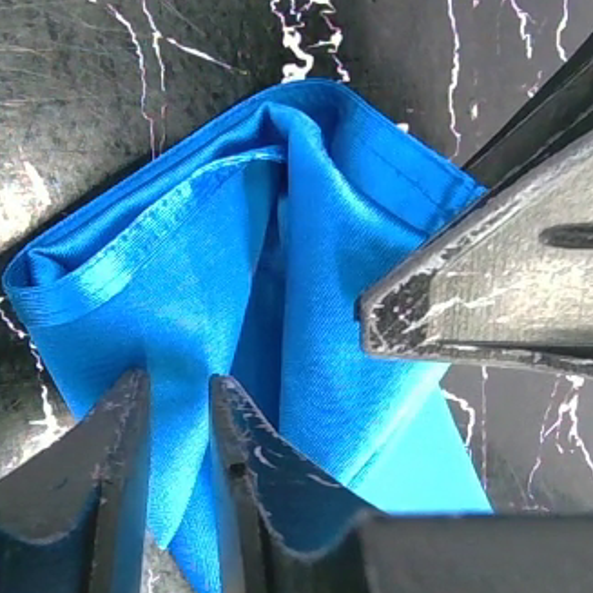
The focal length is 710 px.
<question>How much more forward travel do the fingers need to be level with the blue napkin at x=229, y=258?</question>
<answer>~3.1 cm</answer>
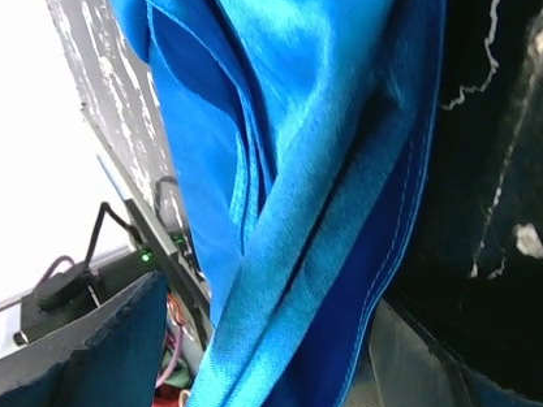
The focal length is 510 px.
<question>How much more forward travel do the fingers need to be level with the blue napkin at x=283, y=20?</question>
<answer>~1.5 cm</answer>
